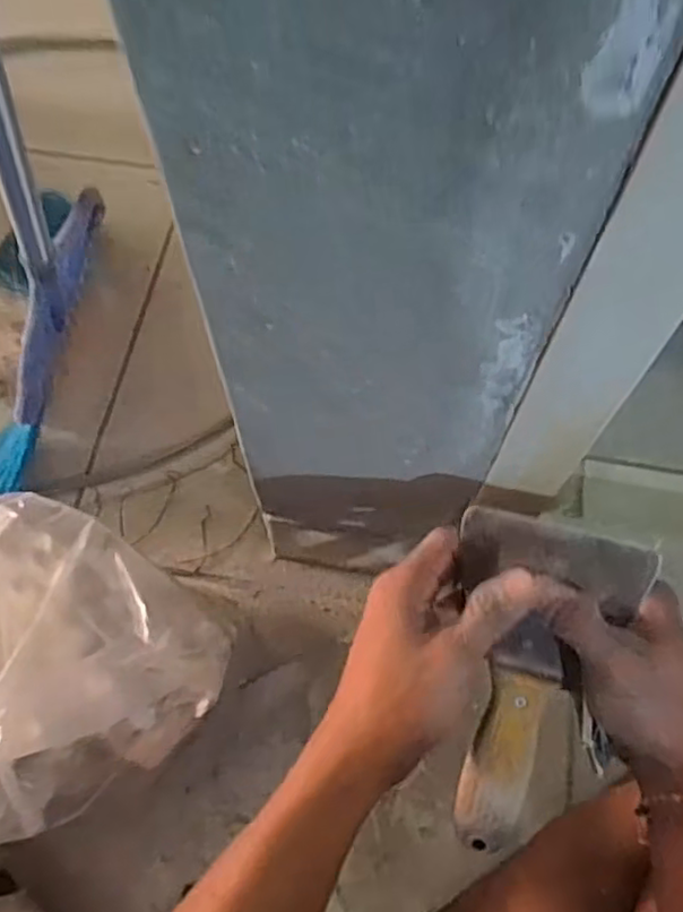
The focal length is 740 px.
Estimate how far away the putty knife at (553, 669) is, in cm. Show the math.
Edge pixels: (562, 522), (495, 852)
Actual size across the view ~ 17.0 cm
Size in pixels = sqrt((562 - 495)**2 + (852 - 522)**2) = 337 px
Distance from the camera = focal length * actual size / size in pixels = 740 * 17.0 / 337 = 37.3 cm
